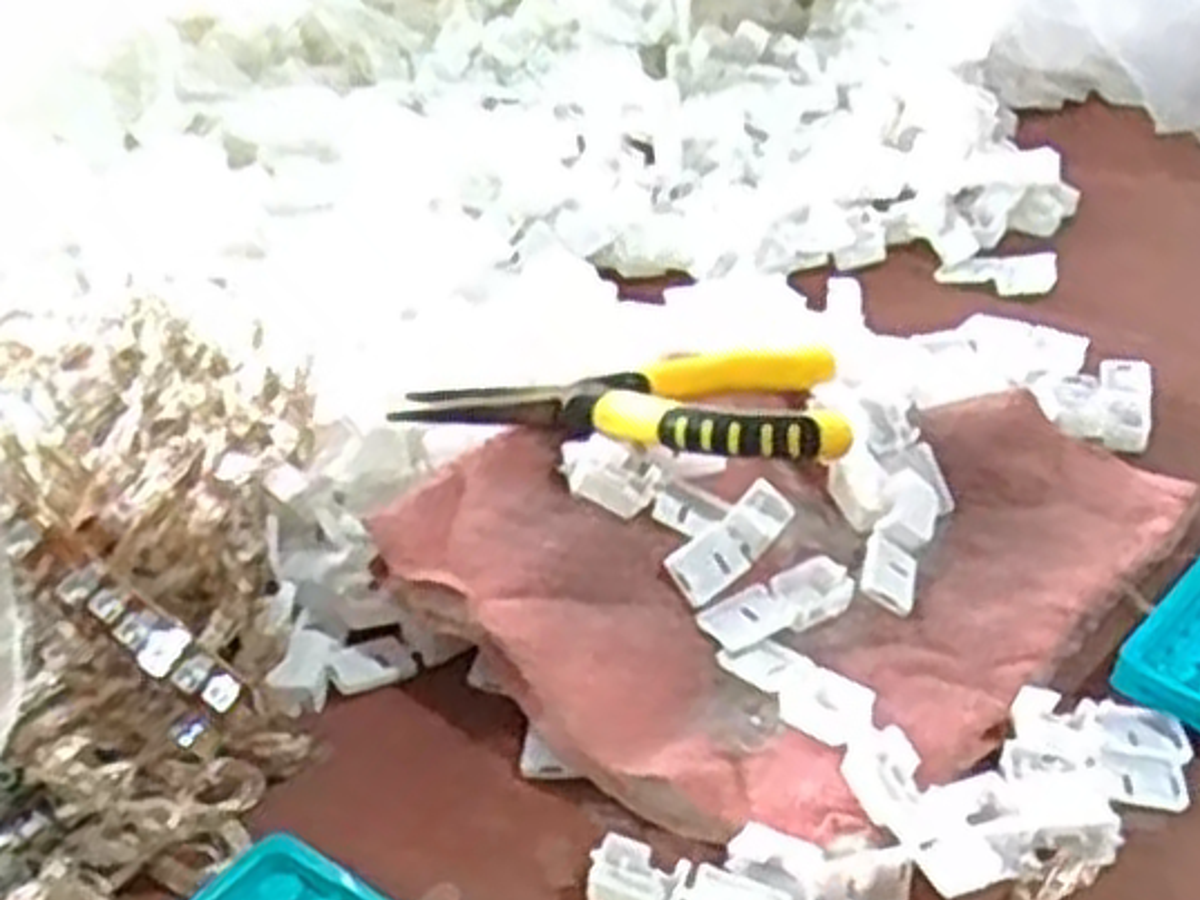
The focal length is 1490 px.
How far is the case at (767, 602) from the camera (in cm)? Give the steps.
Edge pixels: (711, 638), (849, 574)
Physical size: about 5.1 cm
Size in pixels = sqrt((849 - 711)^2 + (638 - 574)^2) = 152 px
Depth = focal length * physical size / size in pixels = 1490 * 5.1 / 152 = 50.0 cm
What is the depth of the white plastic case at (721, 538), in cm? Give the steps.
Edge pixels: (678, 590), (786, 498)
Physical size: about 4.7 cm
Size in pixels = sqrt((786 - 678)^2 + (590 - 498)^2) = 142 px
Depth = focal length * physical size / size in pixels = 1490 * 4.7 / 142 = 49.3 cm
